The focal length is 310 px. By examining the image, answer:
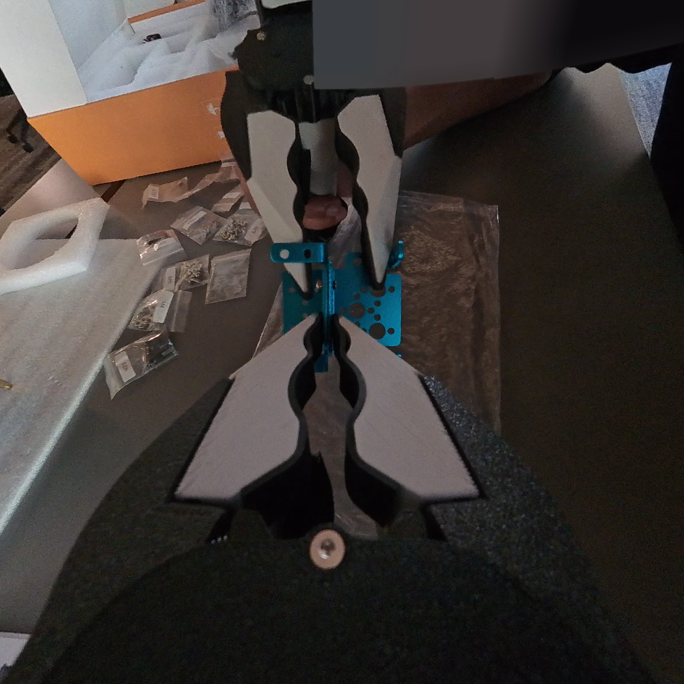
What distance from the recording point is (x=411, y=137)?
30.3 cm

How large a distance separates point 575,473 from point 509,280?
0.444 feet

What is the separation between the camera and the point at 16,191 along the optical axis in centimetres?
214.7

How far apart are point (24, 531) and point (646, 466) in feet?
1.24

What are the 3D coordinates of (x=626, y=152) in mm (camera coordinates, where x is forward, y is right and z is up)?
(291, 252, 168)

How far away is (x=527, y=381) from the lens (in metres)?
0.20

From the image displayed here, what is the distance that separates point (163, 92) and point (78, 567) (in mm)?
439

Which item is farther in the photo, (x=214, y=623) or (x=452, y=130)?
(x=452, y=130)

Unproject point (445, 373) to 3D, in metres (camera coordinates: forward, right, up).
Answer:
(0.212, 0.068, -0.021)

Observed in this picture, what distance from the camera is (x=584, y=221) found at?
0.26 meters

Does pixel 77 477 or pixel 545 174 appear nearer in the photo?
pixel 77 477

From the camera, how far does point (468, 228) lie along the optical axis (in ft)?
0.90

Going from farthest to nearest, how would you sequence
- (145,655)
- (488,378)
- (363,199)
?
(488,378)
(363,199)
(145,655)

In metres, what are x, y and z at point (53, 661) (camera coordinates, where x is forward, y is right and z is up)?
(0.041, -0.040, -0.044)

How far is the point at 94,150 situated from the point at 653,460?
1.962ft

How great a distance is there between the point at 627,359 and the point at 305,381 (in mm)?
210

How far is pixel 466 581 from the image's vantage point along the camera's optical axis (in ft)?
0.16

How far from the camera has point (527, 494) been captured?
0.212 ft

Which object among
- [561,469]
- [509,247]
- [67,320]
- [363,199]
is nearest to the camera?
[363,199]

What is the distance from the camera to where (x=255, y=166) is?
6.04 inches

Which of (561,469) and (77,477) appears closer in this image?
(561,469)

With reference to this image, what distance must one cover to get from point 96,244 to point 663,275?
0.51m

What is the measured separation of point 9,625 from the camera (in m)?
0.17
